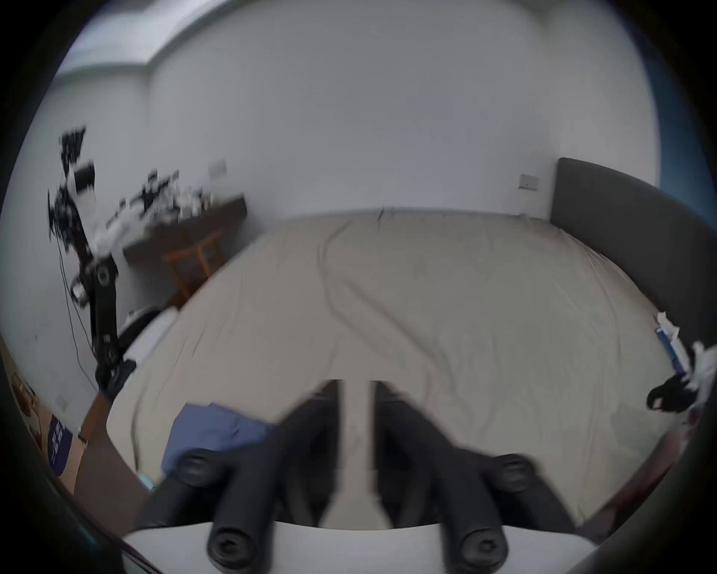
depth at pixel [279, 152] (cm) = 111
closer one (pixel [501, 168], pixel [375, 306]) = pixel [375, 306]
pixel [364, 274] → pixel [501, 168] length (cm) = 121
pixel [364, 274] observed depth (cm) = 67
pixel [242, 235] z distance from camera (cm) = 147
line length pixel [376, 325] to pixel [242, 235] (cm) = 146
